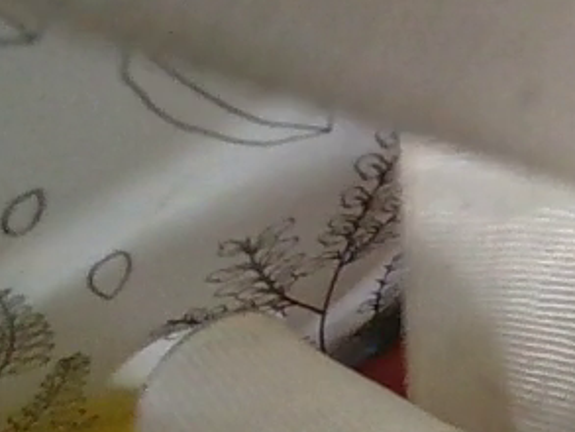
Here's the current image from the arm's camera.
distance camera the narrow cream woven ribbon @ (538,352)
Answer in a sentence.
Its depth is about 0.067 metres.

Which one is more in the foreground, point (389,14) or point (440,313)? Answer in a sentence.
That's point (389,14).

From this vantage point, how far off is point (491,407)? Tell me briefly.
0.071 metres, roughly.

For this image, is point (55,162) less than 0.022 metres away from the camera? (Y/N)
N

Find the distance between point (150,195) and the camera. Tell me briefly.
About 0.054 metres from the camera.

